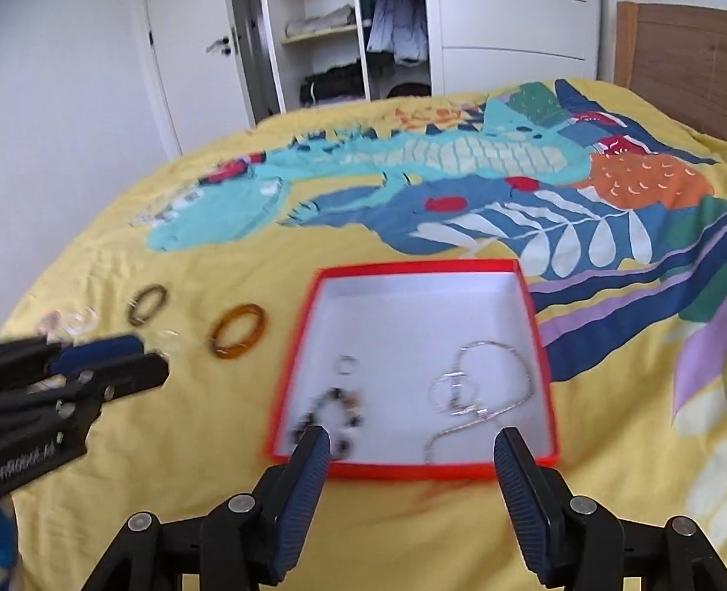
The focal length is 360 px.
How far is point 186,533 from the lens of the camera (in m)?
0.06

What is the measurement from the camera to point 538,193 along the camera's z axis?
0.49 m

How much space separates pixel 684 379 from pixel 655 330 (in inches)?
2.56

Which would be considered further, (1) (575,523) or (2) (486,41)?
(2) (486,41)

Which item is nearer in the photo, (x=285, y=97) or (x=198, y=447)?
(x=198, y=447)

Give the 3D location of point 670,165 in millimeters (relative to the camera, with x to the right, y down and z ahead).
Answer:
(460, -226, 385)

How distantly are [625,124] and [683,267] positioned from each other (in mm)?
477

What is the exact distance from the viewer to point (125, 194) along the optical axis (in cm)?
104.4

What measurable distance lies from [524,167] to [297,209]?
1.315ft

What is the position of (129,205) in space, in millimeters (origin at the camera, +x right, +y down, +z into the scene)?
(-710, -292, 907)

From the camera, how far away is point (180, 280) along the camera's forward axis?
0.49 meters

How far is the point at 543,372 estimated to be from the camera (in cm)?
24.2

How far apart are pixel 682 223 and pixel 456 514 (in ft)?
1.46

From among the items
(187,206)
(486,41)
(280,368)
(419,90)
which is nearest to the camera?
(280,368)

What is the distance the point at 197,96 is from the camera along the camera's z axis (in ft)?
5.89

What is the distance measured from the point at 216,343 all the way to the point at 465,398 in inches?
10.66

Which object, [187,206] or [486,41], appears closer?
[187,206]

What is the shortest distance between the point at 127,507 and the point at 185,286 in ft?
1.02

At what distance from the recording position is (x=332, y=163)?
0.71m

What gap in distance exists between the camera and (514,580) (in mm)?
158

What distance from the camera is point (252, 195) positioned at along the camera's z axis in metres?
0.67

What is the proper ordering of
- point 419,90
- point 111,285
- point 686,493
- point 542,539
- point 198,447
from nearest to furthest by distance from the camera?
point 542,539, point 686,493, point 198,447, point 111,285, point 419,90

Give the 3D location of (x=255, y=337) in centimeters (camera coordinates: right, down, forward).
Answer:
(-11.5, 4.2, 36.9)
